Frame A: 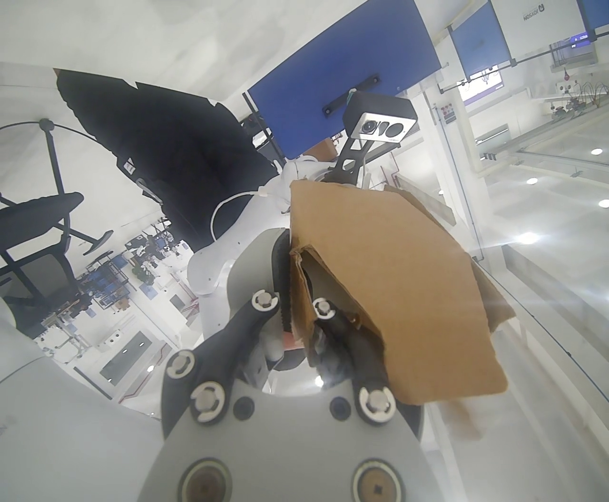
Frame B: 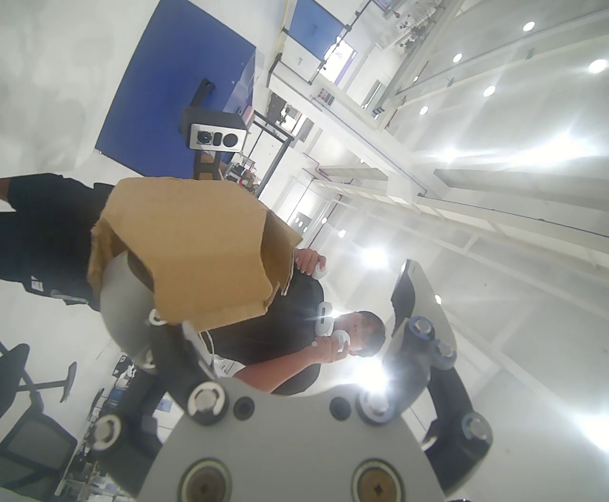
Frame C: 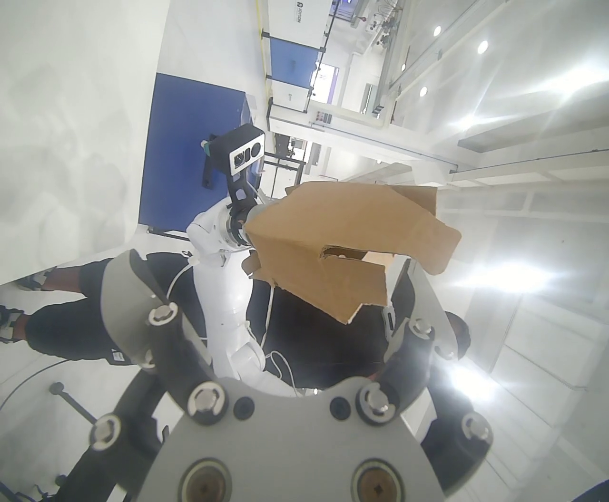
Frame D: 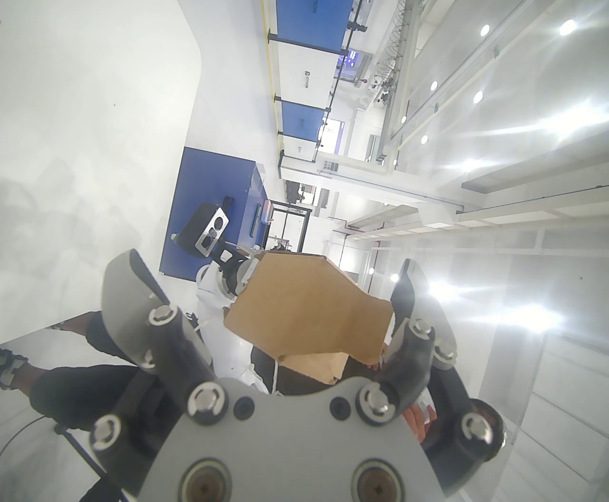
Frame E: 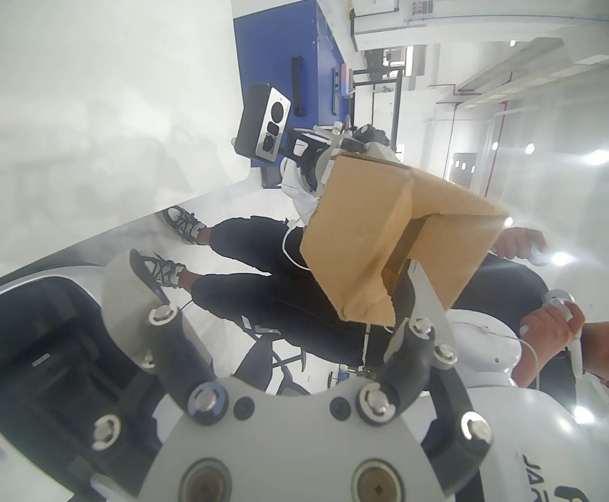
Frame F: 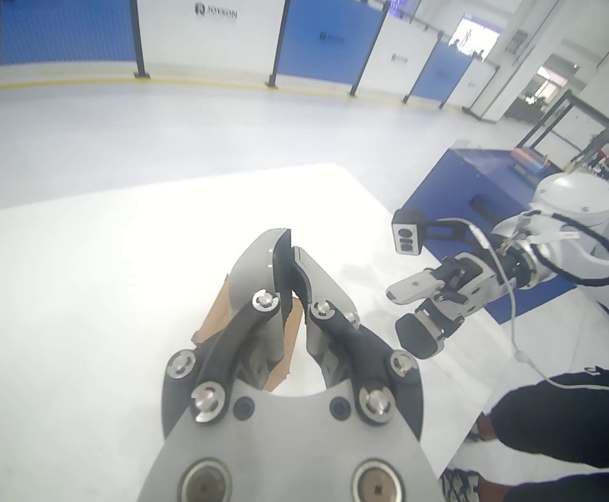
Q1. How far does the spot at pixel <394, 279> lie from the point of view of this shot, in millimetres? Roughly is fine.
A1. The spot at pixel <394, 279> sits about 433 mm away.

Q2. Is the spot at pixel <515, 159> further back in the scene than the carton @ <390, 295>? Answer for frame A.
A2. Yes.

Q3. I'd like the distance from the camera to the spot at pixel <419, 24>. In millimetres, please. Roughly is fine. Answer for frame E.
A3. The spot at pixel <419, 24> sits about 3964 mm away.

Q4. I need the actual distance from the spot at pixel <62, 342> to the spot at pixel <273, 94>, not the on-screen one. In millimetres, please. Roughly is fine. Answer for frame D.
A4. Roughly 4552 mm in a straight line.

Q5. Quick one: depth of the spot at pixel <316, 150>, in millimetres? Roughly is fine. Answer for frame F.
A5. The depth is 2099 mm.

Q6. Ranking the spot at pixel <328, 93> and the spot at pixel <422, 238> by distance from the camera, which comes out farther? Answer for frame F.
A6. That would be the spot at pixel <328, 93>.

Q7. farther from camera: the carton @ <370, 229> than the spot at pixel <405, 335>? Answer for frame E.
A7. Yes.

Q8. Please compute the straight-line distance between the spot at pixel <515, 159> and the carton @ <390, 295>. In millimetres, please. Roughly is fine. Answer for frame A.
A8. About 6712 mm, straight-line.

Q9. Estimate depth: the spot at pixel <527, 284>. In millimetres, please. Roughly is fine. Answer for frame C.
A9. 3942 mm or so.

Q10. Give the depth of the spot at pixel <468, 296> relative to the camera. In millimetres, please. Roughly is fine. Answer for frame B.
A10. Maybe 4474 mm.

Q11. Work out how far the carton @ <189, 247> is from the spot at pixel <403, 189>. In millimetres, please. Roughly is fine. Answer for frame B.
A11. Around 6309 mm, point to point.

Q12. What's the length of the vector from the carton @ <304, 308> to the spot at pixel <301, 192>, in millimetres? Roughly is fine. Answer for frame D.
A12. Roughly 7527 mm.

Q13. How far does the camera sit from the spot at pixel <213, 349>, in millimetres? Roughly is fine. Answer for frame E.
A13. 1642 mm, roughly.

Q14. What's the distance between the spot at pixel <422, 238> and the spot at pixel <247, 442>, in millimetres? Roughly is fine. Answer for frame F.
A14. Roughly 323 mm in a straight line.

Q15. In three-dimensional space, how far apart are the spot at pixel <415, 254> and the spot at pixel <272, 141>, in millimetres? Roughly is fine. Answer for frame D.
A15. They're about 4799 mm apart.

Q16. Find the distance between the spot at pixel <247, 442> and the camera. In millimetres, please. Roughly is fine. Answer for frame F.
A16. About 52 mm.

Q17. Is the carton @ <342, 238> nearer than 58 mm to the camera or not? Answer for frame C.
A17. No.

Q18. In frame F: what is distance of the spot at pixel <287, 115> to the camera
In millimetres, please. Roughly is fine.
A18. Its depth is about 2383 mm.

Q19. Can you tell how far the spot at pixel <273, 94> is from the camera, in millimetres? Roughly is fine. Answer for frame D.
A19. Looks like 4068 mm.

